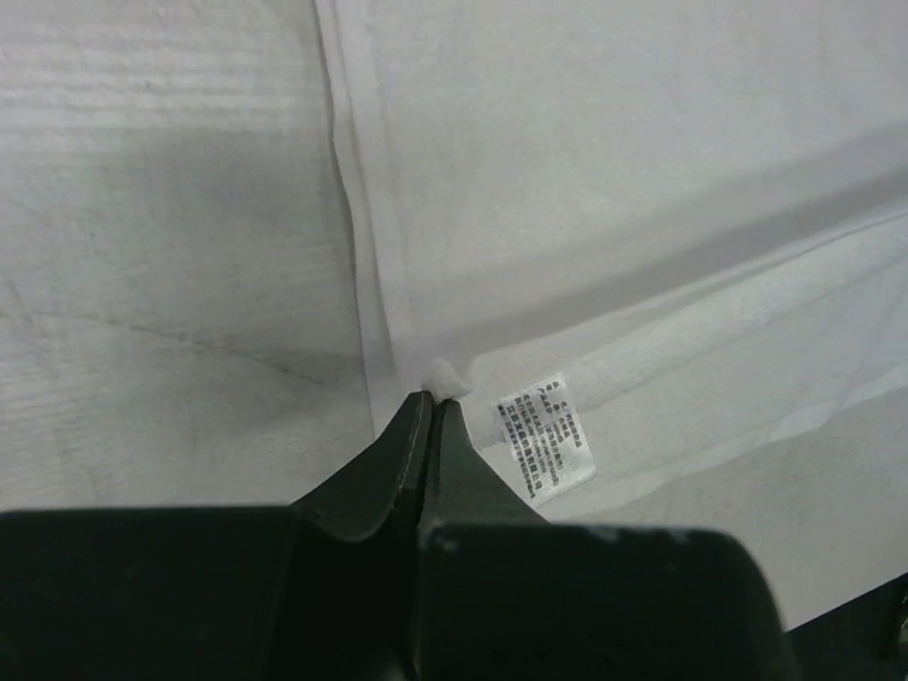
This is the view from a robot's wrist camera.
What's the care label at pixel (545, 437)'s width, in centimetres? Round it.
About 3 cm.
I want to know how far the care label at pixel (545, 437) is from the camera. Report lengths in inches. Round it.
About 9 in.
